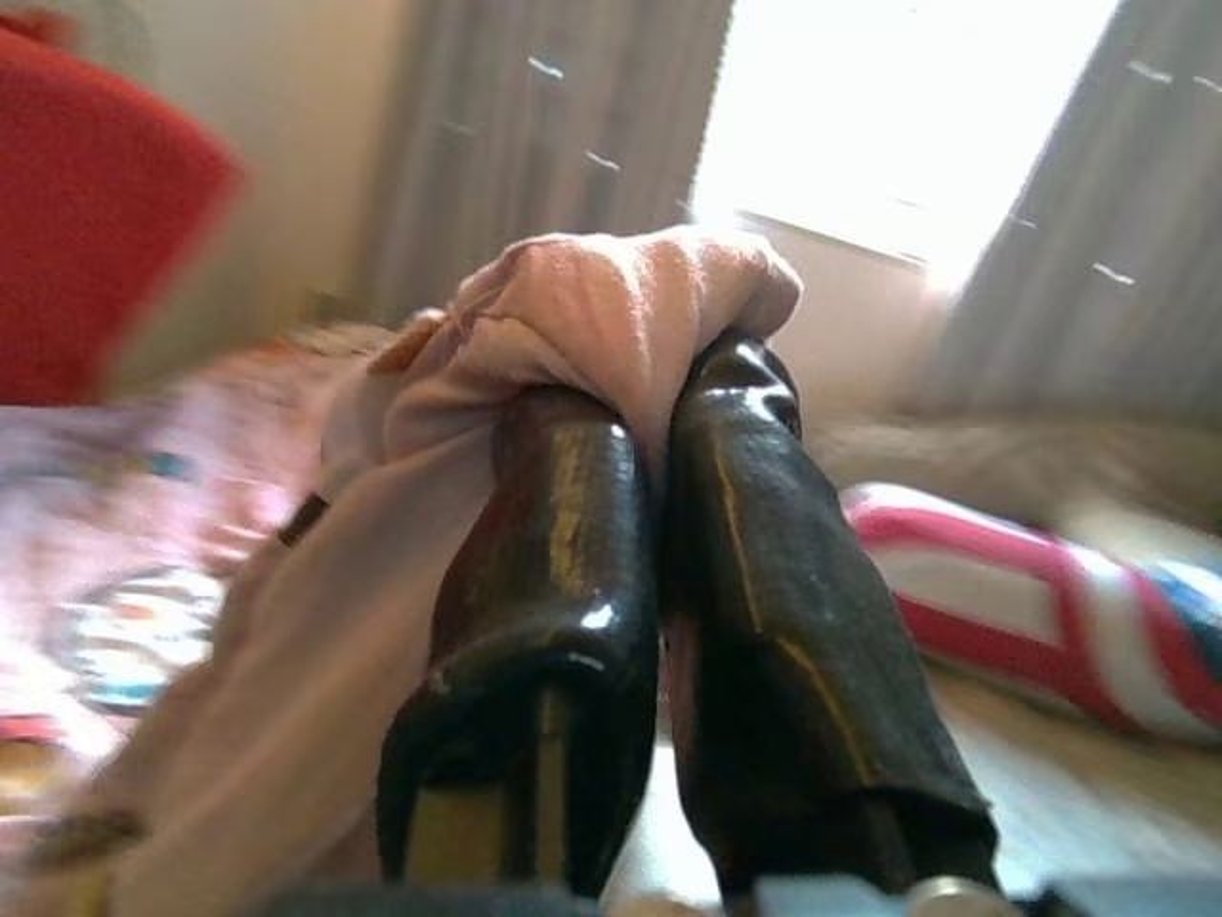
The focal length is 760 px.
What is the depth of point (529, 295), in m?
0.086
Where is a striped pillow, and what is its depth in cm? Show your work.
Pixel: (1032, 595)
Edge pixels: (1012, 690), (1054, 535)
Span in the image = √((1054 − 1012)² + (690 − 535)²) = 161 px
Physical span ≈ 21.0 cm
Distance = focal length × physical span / span in the image = 760 × 21.0 / 161 = 99.1 cm
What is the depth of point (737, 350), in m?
0.085
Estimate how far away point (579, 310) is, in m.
0.082
